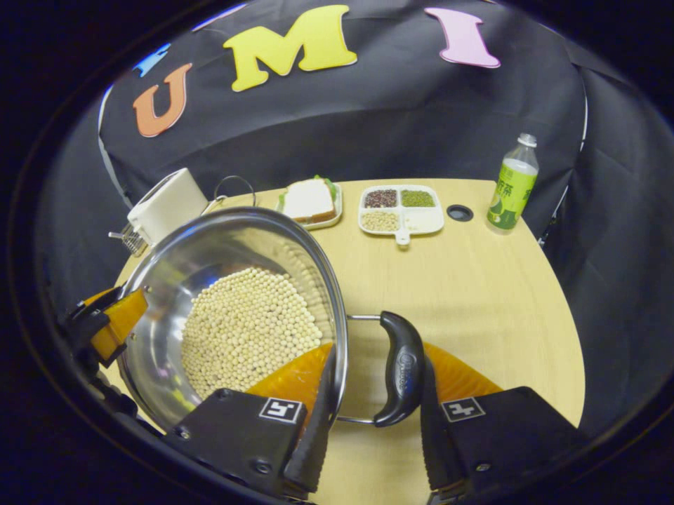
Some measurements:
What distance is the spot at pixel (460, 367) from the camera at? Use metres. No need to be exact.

About 0.09 meters.

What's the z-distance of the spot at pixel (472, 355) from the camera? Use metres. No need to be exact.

About 0.22 meters.

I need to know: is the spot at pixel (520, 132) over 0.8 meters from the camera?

Nope.

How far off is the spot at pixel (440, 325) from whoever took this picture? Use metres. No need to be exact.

About 0.26 meters.

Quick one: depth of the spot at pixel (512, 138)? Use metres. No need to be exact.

About 0.44 meters.

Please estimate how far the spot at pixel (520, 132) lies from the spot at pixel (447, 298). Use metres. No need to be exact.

About 0.63 meters.

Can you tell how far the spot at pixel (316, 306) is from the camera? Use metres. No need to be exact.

About 0.20 meters.

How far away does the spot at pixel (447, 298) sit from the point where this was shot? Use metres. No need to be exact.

About 0.29 meters.

